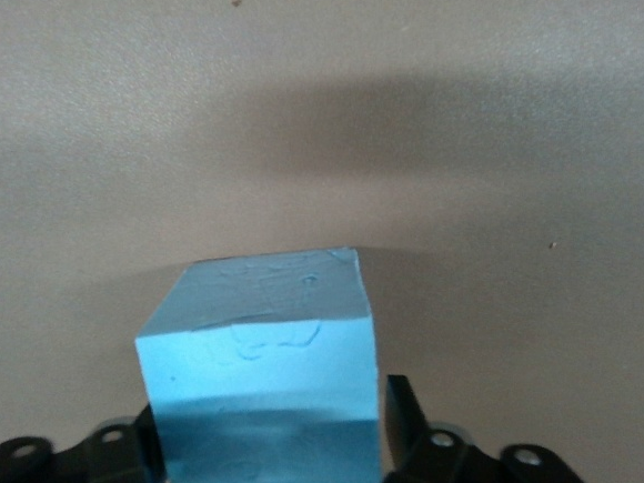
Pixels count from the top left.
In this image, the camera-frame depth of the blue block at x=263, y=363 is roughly 0.104 m.
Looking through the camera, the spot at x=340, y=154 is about 0.149 m away.
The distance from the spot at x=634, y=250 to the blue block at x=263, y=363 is 0.146 m.
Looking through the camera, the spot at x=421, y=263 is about 0.160 m away.
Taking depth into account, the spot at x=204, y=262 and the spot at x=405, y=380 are 0.083 m apart.
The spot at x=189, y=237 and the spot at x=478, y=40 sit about 0.119 m from each other.
